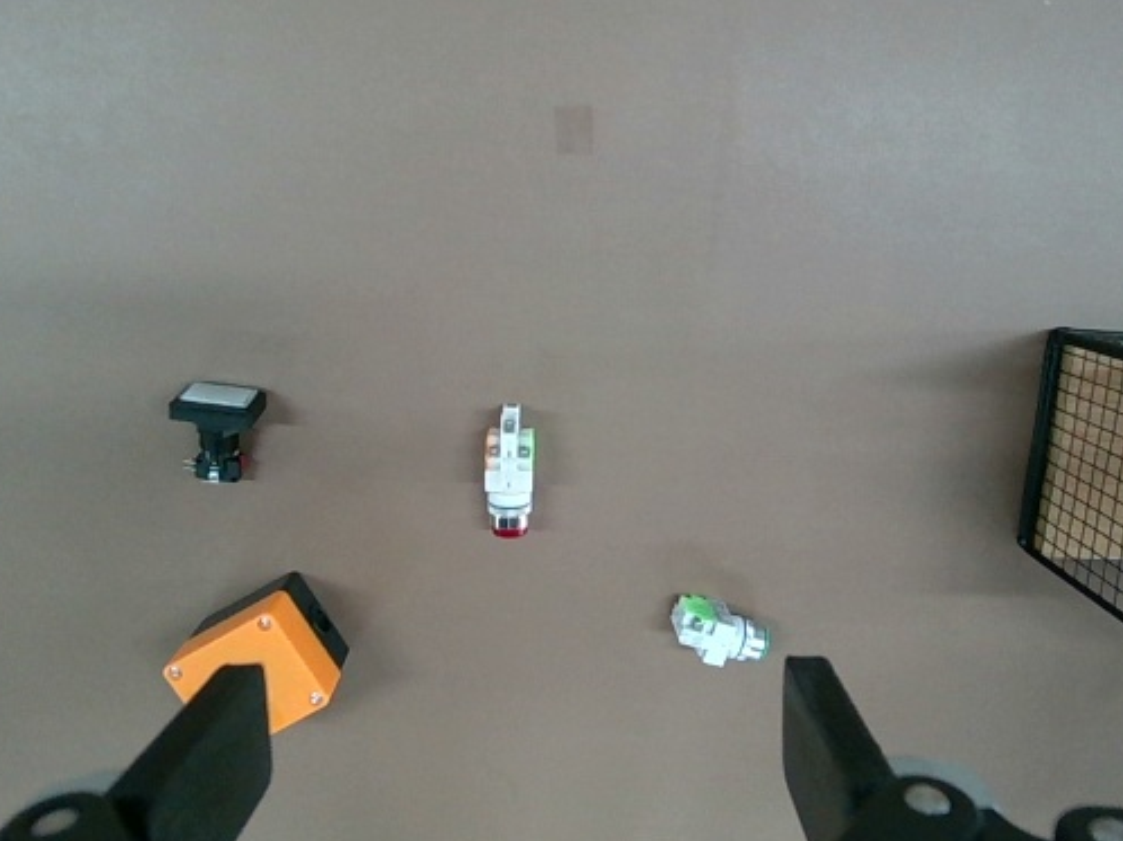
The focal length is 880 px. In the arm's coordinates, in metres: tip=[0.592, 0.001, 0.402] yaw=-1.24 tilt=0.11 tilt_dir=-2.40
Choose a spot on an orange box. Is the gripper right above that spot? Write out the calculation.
Orange box: at (276, 627)
Where the gripper would land: (542, 328)
Gap right in the picture: about -0.166 m
Gap up in the picture: about -0.168 m
Picture right, in the arm's axes = (cos(yaw), sin(yaw)) = (cos(-1.24), sin(-1.24)) = (0.325, -0.946)
Picture up, in the arm's axes = (-sin(yaw), cos(yaw)) = (0.946, 0.325)
Move = gap right * picture right + gap up * picture up = -0.166 * (0.325, -0.946) + (-0.168) * (0.946, 0.325) = (-0.213, 0.102) m
Goal = tip + move = (0.592, 0.001) + (-0.213, 0.102) = (0.379, 0.103) m
Length of the move = sqrt((-0.213)^2 + 0.102^2) = 0.236 m
Lined up (within 0.02 m)? 0.236 >= 0.02, so no
